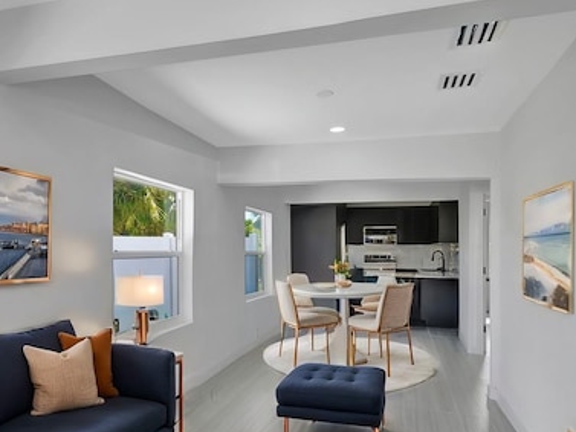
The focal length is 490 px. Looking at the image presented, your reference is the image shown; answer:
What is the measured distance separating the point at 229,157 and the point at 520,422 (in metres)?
3.72

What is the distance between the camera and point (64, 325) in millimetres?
2961

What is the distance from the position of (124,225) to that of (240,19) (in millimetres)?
2435

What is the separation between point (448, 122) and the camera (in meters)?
4.58

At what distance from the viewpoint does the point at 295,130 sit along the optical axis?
15.7 feet

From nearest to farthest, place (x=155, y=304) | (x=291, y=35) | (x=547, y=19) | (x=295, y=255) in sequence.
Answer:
(x=291, y=35) < (x=547, y=19) < (x=155, y=304) < (x=295, y=255)

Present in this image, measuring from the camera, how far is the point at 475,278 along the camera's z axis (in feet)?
21.2

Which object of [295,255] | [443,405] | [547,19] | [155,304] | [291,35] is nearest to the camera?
[291,35]

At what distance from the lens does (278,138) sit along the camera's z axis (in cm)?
508

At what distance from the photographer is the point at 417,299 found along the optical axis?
840cm

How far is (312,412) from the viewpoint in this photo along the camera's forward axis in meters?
3.19

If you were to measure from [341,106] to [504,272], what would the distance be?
6.71 ft

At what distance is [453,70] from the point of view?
3296mm

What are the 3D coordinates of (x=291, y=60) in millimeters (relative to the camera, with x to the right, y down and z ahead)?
(8, -956, 3067)

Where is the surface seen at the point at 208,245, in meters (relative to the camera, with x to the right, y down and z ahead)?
(-0.88, 0.32, 5.26)

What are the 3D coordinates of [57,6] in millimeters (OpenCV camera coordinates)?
(-1168, -1055, 2417)

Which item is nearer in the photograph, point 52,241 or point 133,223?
point 52,241

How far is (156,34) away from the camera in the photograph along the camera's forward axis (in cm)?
225

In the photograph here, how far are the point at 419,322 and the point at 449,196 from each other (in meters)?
2.22

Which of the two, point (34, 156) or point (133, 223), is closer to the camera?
point (34, 156)

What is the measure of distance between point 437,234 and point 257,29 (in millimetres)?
7540

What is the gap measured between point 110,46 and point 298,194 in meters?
5.61
